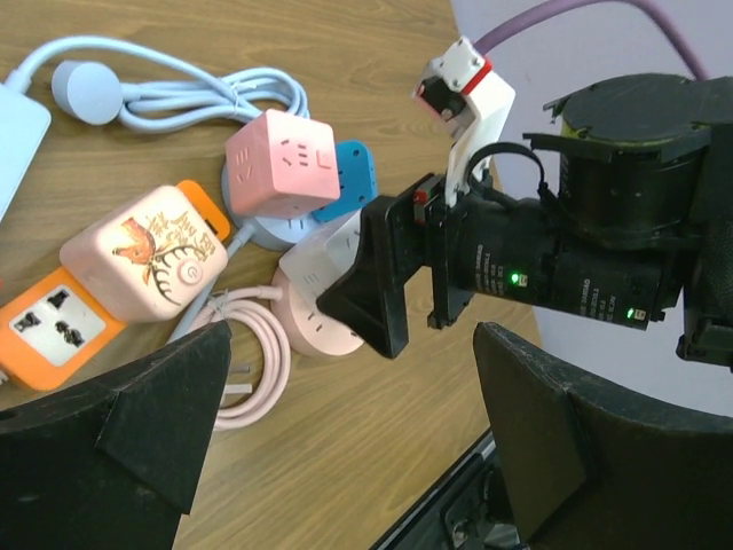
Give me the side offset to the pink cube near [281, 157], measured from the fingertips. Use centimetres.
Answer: left: 5.3 cm
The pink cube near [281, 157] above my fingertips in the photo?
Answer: yes
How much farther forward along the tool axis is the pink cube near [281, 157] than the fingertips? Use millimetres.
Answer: 173 mm
